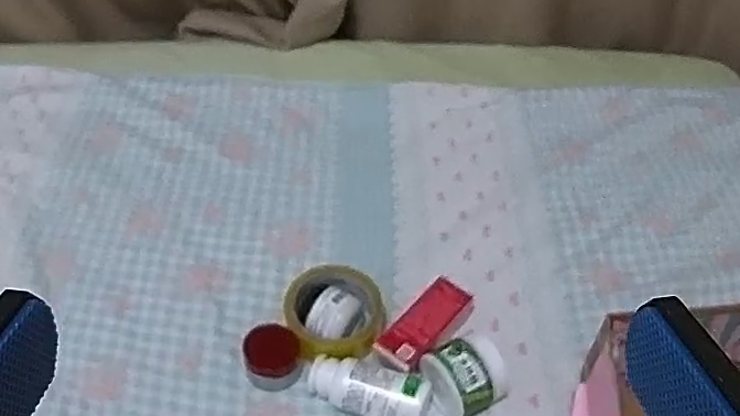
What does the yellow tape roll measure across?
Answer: 0.100 m.
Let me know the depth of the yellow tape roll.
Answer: 0.691 m.
